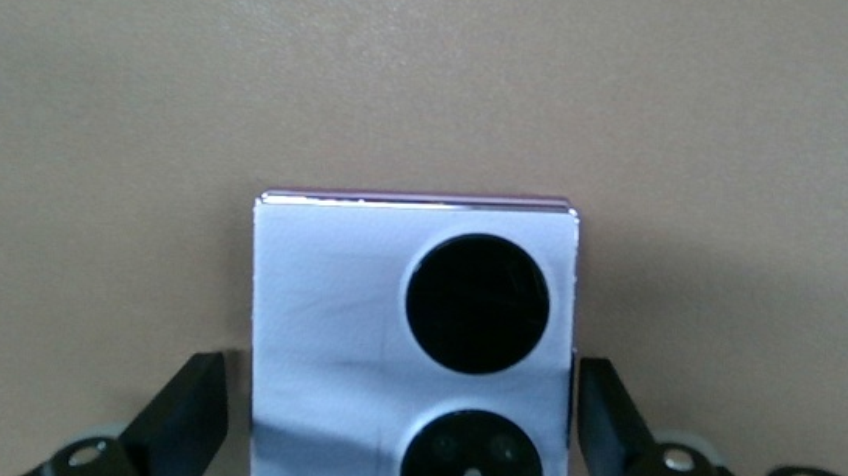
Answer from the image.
shift to point the gripper at the phone = Right by 0.3 centimeters, up by 2.6 centimeters.
